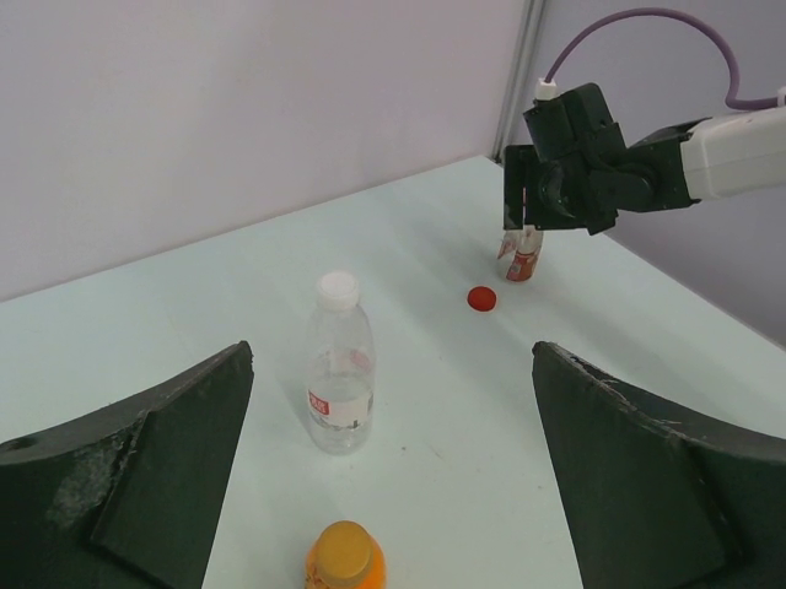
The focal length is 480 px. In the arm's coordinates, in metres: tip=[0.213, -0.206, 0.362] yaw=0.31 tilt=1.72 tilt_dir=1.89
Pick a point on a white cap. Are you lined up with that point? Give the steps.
White cap: pixel (337, 287)
Spot straight below the gripper: below the picture
Gap right in the picture ≈ -0.035 m
Gap up in the picture ≈ 0.180 m
Picture right, in the arm's axes = (cos(yaw), sin(yaw)) = (cos(0.31), sin(0.31)) = (0.952, 0.305)
Picture up, in the arm's axes = (-sin(yaw), cos(yaw)) = (-0.305, 0.952)
Move = gap right × picture right + gap up × picture up = -0.035 × (0.952, 0.305) + 0.180 × (-0.305, 0.952) = (-0.088, 0.161) m
New position = tip + move = (0.213, -0.206) + (-0.088, 0.161) = (0.125, -0.045) m
Length of the move = √((-0.088)² + 0.161²) = 0.183 m
Lined up (within 0.02 m)? 0.183 ≥ 0.02, so no
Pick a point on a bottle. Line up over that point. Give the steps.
Bottle: pixel (342, 358)
Spot straight below the gripper: below the picture
Gap right in the picture ≈ -0.031 m
Gap up in the picture ≈ 0.166 m
Picture right, in the arm's axes = (cos(yaw), sin(yaw)) = (cos(0.31), sin(0.31)) = (0.952, 0.305)
Picture up, in the arm's axes = (-sin(yaw), cos(yaw)) = (-0.305, 0.952)
Move = gap right × picture right + gap up × picture up = -0.031 × (0.952, 0.305) + 0.166 × (-0.305, 0.952) = (-0.080, 0.149) m
New position = tip + move = (0.213, -0.206) + (-0.080, 0.149) = (0.133, -0.057) m
Length of the move = √((-0.080)² + 0.149²) = 0.169 m
Lined up before the move (within 0.02 m)? 0.169 ≥ 0.02, so no
